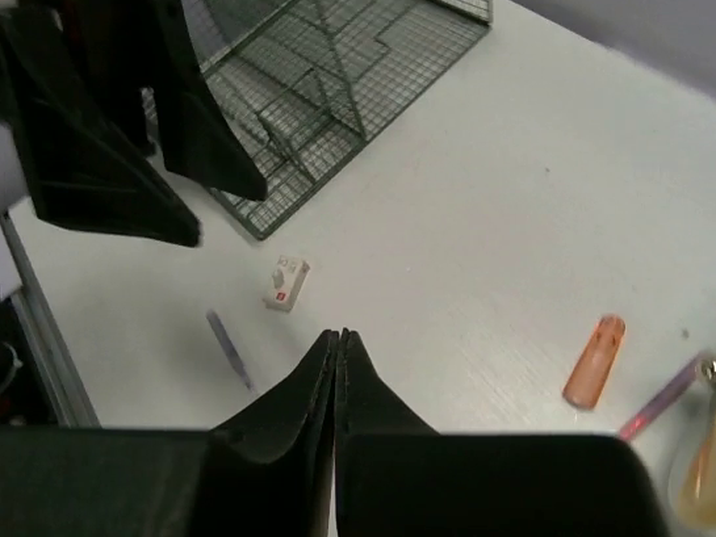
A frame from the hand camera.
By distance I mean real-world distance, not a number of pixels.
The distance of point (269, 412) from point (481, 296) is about 42.9 cm.
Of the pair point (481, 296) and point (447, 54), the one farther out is point (447, 54).
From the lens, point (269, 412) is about 8.6 cm away.
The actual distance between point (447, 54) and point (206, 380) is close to 48.5 cm.
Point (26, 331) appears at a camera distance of 62.4 cm.
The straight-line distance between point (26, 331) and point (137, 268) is 15.6 cm.
